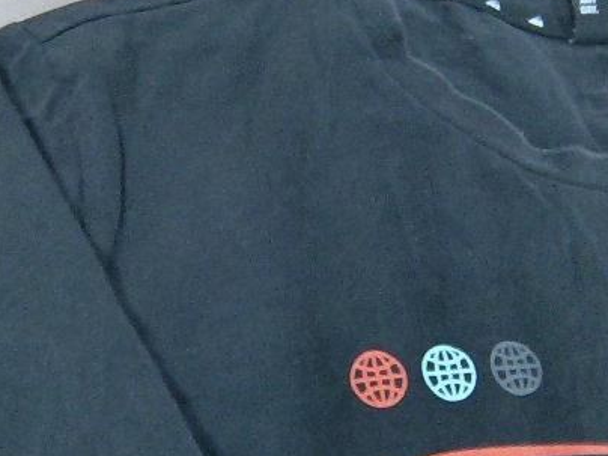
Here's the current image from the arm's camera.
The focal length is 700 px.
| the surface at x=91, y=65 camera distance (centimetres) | 24.8 |
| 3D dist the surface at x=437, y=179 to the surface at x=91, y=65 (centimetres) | 13.8 |
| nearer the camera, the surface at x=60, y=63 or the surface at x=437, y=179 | surface at x=60, y=63 |
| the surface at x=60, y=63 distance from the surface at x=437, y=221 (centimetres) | 15.1 |
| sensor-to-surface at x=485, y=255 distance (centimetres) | 27.5 |
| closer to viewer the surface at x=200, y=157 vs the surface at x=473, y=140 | surface at x=200, y=157 |
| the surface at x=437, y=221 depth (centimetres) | 27.5 |
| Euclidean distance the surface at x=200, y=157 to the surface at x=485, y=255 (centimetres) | 11.4 |
